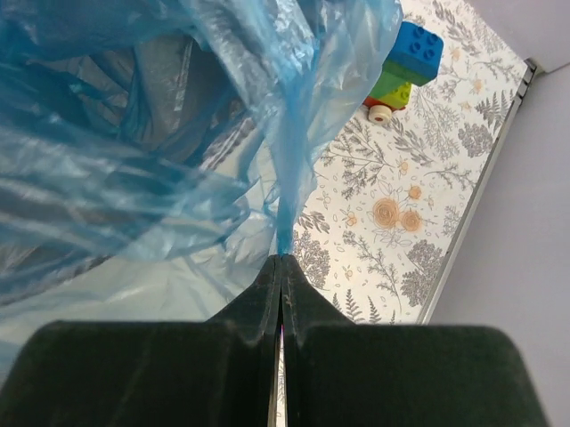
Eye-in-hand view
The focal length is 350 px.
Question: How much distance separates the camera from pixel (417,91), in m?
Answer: 0.484

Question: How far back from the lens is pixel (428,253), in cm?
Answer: 47.3

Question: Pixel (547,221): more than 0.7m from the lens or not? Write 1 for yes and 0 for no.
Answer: 0

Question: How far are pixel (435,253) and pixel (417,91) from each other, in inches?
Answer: 9.0

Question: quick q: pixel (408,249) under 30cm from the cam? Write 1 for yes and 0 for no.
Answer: 0

